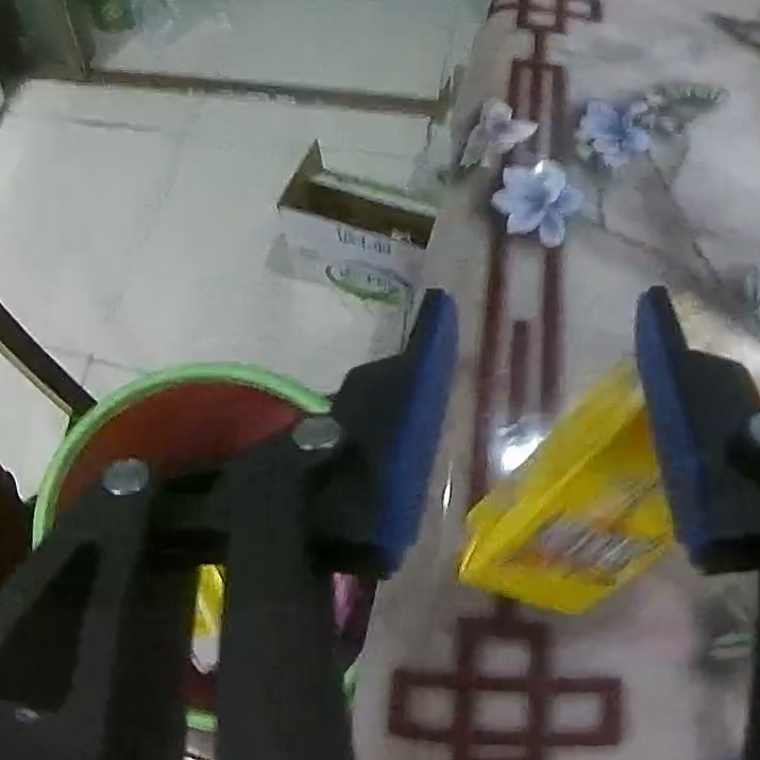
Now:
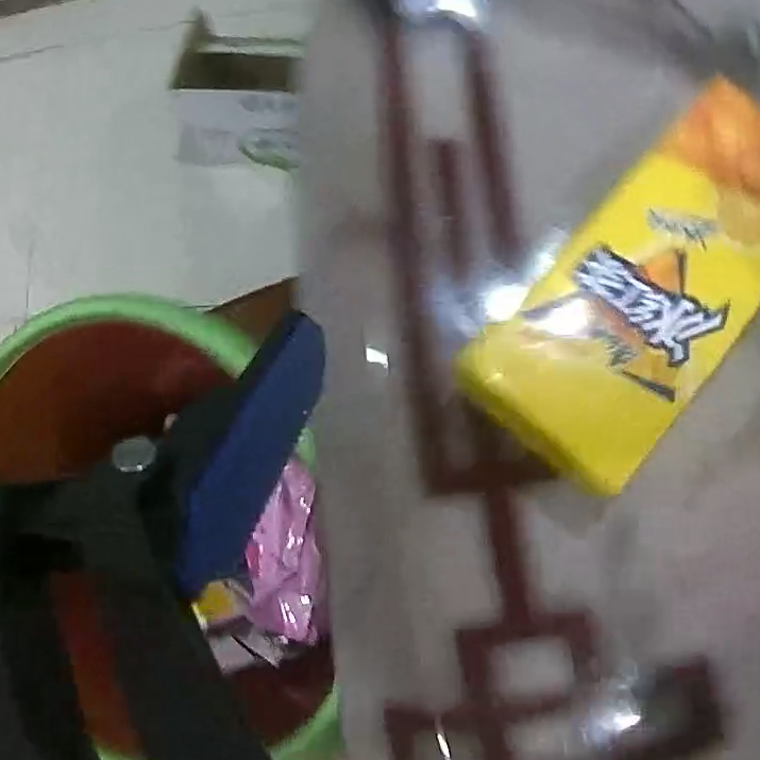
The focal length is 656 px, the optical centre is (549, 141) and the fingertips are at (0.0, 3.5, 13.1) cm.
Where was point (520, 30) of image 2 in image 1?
[583, 254]
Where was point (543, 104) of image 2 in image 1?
[590, 309]
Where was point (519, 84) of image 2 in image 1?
[576, 292]
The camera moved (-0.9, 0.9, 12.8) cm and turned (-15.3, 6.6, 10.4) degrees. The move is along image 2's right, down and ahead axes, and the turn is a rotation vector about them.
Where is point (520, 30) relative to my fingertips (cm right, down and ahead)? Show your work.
Match in image 1: (583, 254)
Lens distortion: too large to triangulate
Depth by eye ~ 27.4 cm
Right of the camera = (x - centre x) * depth / focal length = (520 - 549) * 27.4 / 656 = -1.2 cm
Down from the camera = (y - centre y) * depth / focal length = (30 - 141) * 27.4 / 656 = -4.6 cm
From the fingertips = (right, down, depth) - fingertips = (-1.2, -4.6, 27.4) - (0.0, 3.5, 13.1) = (-1.2, -8.1, 14.3) cm
Between the fingers? no
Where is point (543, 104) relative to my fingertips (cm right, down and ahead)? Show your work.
Match in image 1: (590, 309)
Lens distortion: too large to triangulate
Depth by eye ~ 25.6 cm
Right of the camera = (x - centre x) * depth / focal length = (543 - 549) * 25.6 / 656 = -0.2 cm
Down from the camera = (y - centre y) * depth / focal length = (104 - 141) * 25.6 / 656 = -1.4 cm
From the fingertips = (right, down, depth) - fingertips = (-0.2, -1.4, 25.6) - (0.0, 3.5, 13.1) = (-0.2, -4.9, 12.5) cm
Between the fingers? no
